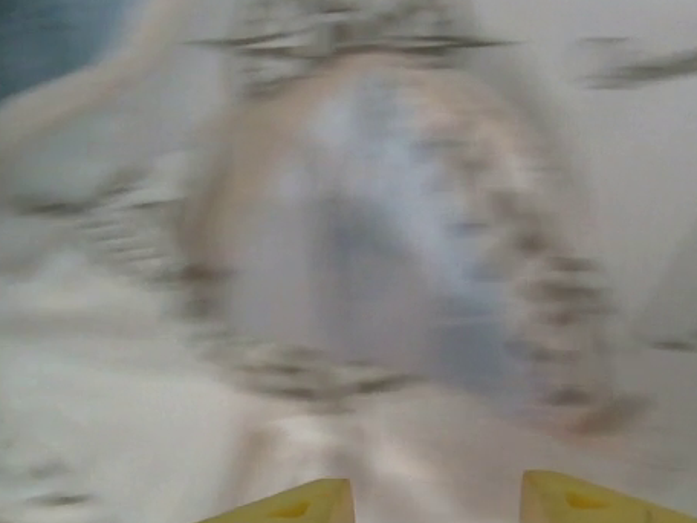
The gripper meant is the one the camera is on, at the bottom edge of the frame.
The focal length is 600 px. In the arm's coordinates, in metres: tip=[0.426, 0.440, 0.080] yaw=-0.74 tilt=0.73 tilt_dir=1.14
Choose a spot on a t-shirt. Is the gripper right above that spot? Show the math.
T-shirt: at (399, 246)
Spot straight below the gripper: (494, 476)
Error right in the image: about -0.022 m
Error up in the image: about 0.058 m
Image right, in the arm's axes = (cos(yaw), sin(yaw)) = (cos(-0.74), sin(-0.74)) = (0.738, -0.674)
Image up, in the arm's axes = (-sin(yaw), cos(yaw)) = (0.674, 0.738)
Move = error right * image right + error up * image up = -0.022 * (0.738, -0.674) + 0.058 * (0.674, 0.738) = (0.023, 0.058) m
Target = tip + move = (0.426, 0.440) + (0.023, 0.058) = (0.449, 0.498) m
Distance to move = sqrt(0.023^2 + 0.058^2) = 0.062 m
Lined up (within 0.02 m)? 0.062 >= 0.02, so no
